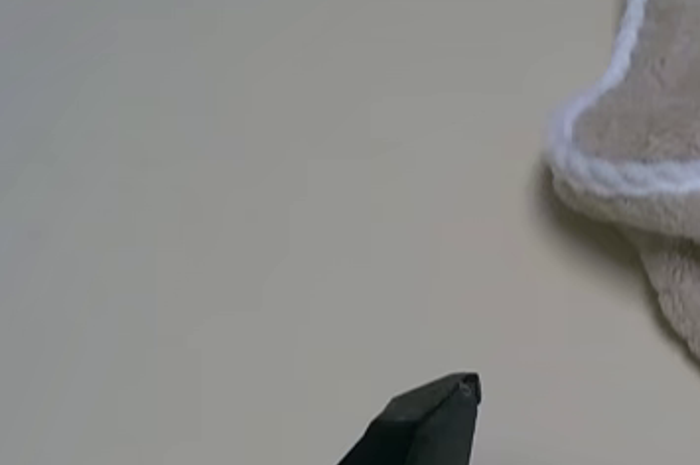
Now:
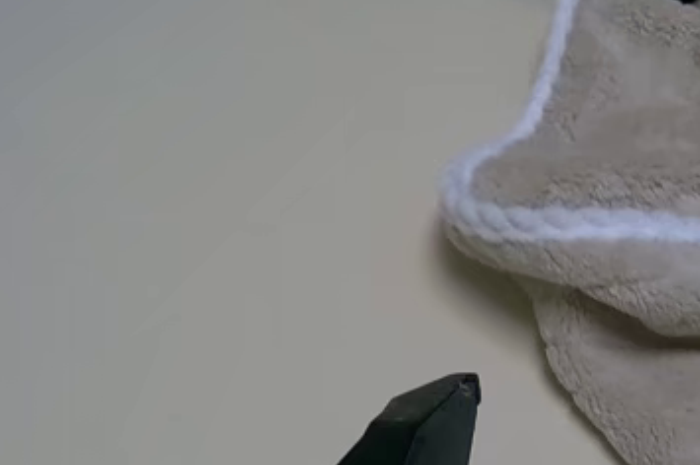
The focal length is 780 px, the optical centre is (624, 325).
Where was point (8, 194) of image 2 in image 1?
[132, 168]
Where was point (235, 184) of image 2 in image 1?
[340, 147]
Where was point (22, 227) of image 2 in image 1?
[150, 200]
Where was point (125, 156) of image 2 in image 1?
[232, 125]
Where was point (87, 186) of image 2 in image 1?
[202, 156]
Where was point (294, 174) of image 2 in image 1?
[395, 135]
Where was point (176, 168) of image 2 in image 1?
[282, 134]
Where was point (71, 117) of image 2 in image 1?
[177, 88]
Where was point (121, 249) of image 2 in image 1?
[243, 217]
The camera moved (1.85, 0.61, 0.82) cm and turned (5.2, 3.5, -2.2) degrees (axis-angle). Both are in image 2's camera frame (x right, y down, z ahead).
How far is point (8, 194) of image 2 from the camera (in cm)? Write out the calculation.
In image 1: (132, 168)
Lens distortion: too large to triangulate
Depth ≈ 26.6 cm
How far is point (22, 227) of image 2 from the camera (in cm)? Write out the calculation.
In image 1: (150, 200)
Lens distortion: too large to triangulate
Depth ≈ 25.6 cm
